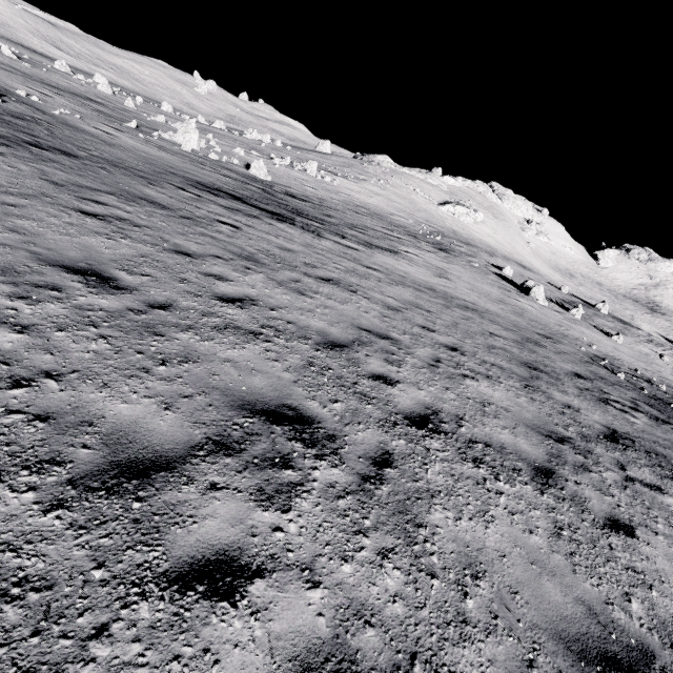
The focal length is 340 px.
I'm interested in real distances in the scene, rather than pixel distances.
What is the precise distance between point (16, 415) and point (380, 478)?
3.64 meters

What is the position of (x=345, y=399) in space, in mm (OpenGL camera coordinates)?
(136, -954, -5129)

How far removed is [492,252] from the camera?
4800cm

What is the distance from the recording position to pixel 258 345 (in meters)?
5.47

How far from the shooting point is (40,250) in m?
5.44

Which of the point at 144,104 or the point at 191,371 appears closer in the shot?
the point at 191,371

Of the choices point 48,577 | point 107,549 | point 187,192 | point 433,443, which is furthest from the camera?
point 187,192

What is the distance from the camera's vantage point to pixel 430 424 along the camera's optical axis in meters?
5.44

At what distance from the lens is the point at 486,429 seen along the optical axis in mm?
5980

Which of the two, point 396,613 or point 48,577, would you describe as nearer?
point 48,577

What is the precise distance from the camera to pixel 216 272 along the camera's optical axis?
24.2 feet

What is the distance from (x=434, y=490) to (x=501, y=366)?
20.3 ft

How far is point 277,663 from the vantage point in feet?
7.19

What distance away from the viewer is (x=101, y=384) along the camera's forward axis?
11.9ft

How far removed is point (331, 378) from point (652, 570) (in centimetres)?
502

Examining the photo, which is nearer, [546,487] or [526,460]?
[546,487]

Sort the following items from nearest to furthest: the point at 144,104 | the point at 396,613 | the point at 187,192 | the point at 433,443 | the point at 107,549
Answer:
the point at 107,549, the point at 396,613, the point at 433,443, the point at 187,192, the point at 144,104

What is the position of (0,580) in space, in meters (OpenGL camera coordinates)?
(-2.06, -1.50, -2.06)

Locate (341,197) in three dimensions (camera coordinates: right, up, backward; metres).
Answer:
(0.49, 14.31, -34.56)

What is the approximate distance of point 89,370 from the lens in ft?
12.2

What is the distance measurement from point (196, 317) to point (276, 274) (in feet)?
11.6

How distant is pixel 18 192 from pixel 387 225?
26.9 metres

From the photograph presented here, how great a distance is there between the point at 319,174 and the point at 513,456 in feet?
141
